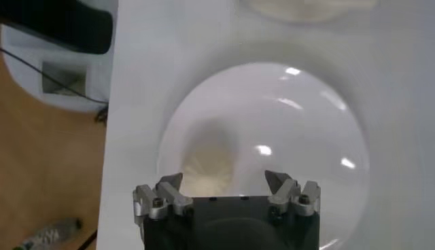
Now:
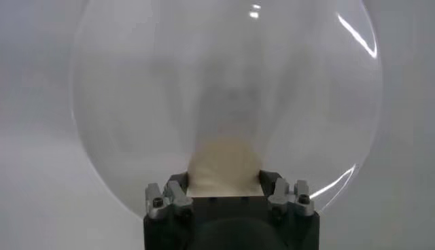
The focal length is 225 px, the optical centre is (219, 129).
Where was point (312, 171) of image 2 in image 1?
[322, 226]
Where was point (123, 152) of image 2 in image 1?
hidden
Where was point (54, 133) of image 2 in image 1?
hidden
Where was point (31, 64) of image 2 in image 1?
[130, 153]
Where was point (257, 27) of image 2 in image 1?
[277, 124]
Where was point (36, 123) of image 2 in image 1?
[130, 191]
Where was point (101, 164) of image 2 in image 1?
hidden
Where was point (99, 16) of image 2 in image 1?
[176, 126]
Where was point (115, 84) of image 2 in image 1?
[183, 166]
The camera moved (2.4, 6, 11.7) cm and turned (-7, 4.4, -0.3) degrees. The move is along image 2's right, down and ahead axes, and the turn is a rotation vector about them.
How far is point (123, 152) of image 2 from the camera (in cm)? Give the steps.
Same point in image 1: hidden, so can't triangulate
Depth by eye ≈ 23.6 cm
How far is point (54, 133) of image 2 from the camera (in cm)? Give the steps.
Same point in image 1: hidden, so can't triangulate
Depth by eye ≈ 23.1 cm
